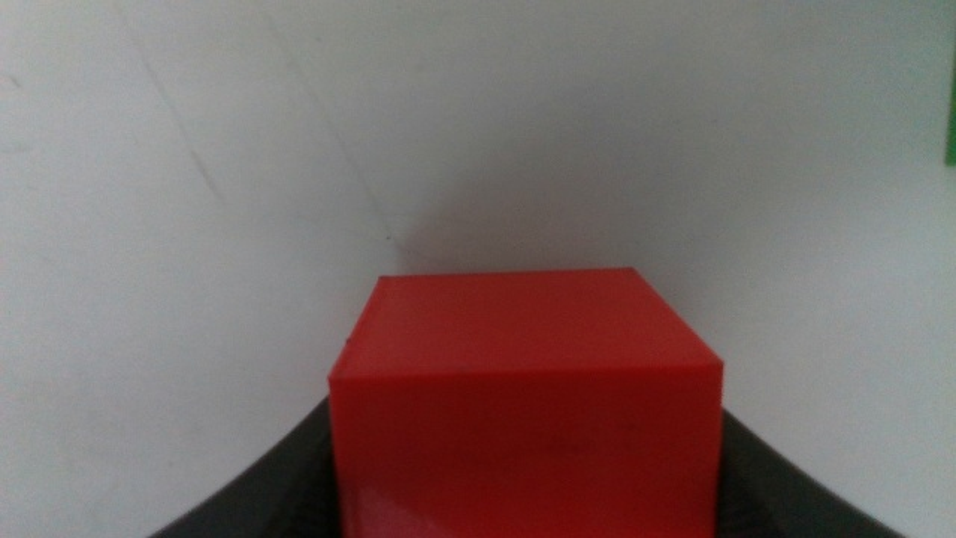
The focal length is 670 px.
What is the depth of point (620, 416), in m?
0.093
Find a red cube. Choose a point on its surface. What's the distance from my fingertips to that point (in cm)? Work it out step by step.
Where the fingertips would meet: at (516, 448), depth ≈ 11.9 cm
Red cube: at (526, 381), depth ≈ 9.2 cm
Forward = object depth - fingertip depth = 9.2 - 11.9 = -2.7 cm
Right of the fingertips ≈ 0.0 cm
Down from the fingertips ≈ -1.6 cm
Total distance = sqrt(forward^2 + right^2 + down^2) = sqrt((-2.7)^2 + 0.0^2 + (-1.6)^2) = 3.1 cm
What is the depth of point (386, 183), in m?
0.136
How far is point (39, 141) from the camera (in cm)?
13.1
